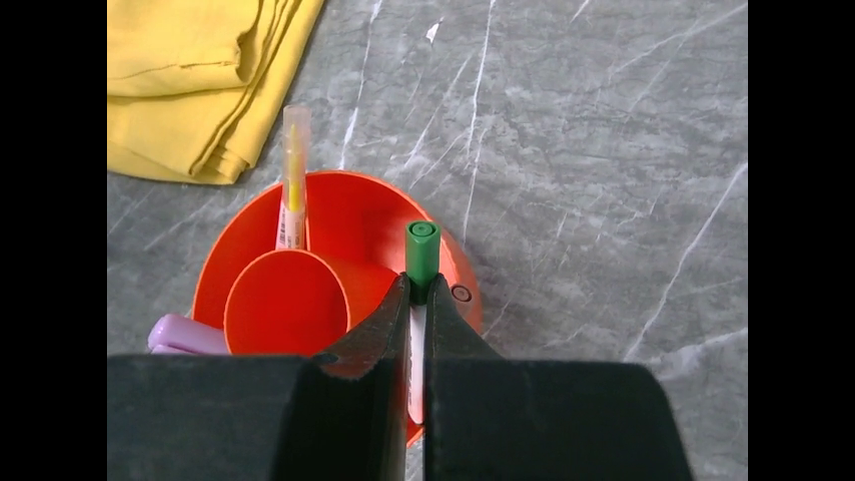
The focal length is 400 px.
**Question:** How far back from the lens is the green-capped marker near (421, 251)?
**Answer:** ~131 millimetres

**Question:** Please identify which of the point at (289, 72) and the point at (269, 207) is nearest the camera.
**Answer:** the point at (269, 207)

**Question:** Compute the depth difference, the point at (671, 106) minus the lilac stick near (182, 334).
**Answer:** ~75 millimetres

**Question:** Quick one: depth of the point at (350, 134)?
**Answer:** ~317 millimetres

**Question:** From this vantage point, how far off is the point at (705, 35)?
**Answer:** ~265 millimetres

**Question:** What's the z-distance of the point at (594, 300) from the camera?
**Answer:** ~251 millimetres

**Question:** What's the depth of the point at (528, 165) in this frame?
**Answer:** ~278 millimetres

